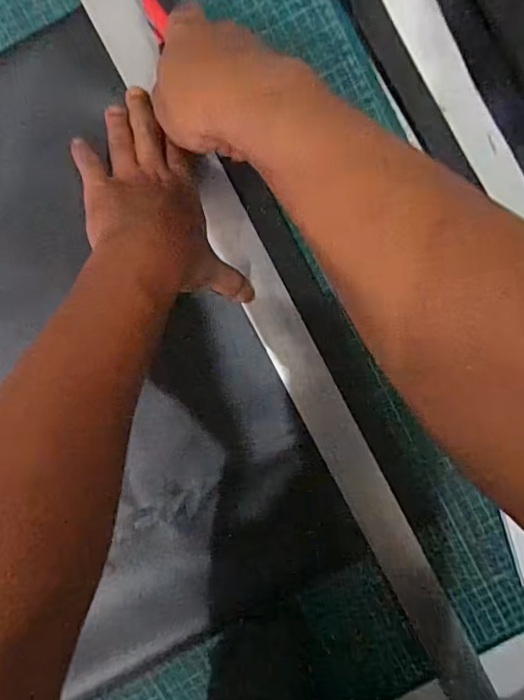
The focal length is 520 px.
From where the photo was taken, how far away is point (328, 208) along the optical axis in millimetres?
232

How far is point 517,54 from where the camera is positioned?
421 mm

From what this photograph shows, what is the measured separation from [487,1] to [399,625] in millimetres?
514

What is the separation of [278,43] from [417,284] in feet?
0.99

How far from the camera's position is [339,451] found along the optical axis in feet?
1.49

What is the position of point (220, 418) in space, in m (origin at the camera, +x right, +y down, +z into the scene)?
(-0.040, 0.059, 0.448)

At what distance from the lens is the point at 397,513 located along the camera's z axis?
1.523 ft

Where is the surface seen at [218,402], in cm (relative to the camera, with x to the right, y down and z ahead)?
(-4.2, 4.5, 44.6)

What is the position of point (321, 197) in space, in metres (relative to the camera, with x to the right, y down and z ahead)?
(0.024, -0.067, 0.234)

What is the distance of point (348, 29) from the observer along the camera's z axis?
41.6cm

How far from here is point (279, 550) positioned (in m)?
0.46

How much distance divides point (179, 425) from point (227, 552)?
0.12m

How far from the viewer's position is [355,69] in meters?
0.42

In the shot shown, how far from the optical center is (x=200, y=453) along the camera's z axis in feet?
1.48

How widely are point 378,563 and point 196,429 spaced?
196 millimetres

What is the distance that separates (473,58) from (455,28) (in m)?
0.03

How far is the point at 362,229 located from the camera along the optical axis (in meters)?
0.22

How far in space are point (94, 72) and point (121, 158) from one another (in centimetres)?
9.2
